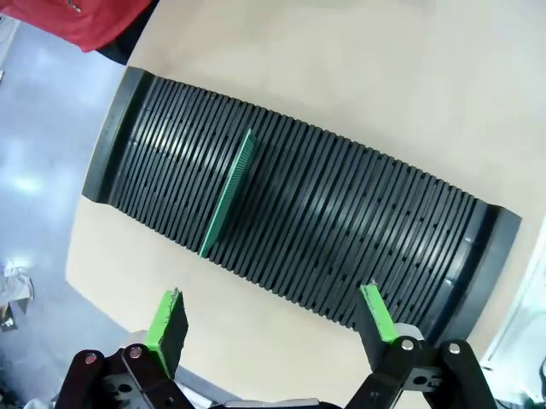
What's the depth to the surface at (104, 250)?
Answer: 15.7 inches
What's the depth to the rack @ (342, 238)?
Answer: 11.9 inches
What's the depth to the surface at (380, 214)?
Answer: 11.5 inches
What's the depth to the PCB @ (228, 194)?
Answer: 12.0 inches
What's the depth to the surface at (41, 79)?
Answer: 61.9 inches
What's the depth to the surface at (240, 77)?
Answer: 13.7 inches
